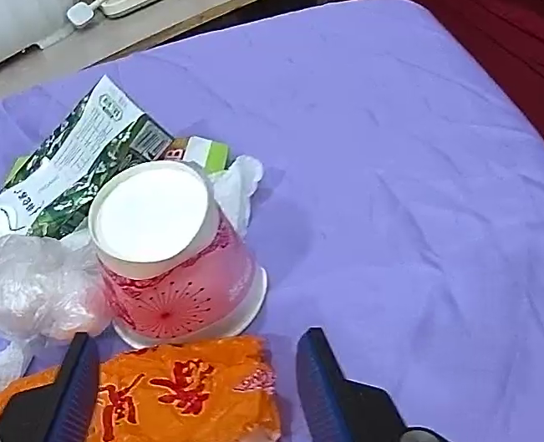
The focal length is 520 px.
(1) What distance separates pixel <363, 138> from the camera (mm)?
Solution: The distance from the camera to pixel <363, 138> is 344 millimeters.
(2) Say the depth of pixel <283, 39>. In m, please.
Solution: The distance between the lens and pixel <283, 39> is 0.467 meters.
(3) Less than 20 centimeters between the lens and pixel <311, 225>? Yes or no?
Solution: No
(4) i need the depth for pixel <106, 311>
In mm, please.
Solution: Relative to the camera, pixel <106, 311> sits at a depth of 228 millimeters.
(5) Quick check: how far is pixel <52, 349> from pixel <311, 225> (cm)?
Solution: The Euclidean distance from pixel <52, 349> to pixel <311, 225> measures 16.3 centimeters.
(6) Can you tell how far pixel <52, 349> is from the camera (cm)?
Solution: The camera is separated from pixel <52, 349> by 26.1 centimeters.
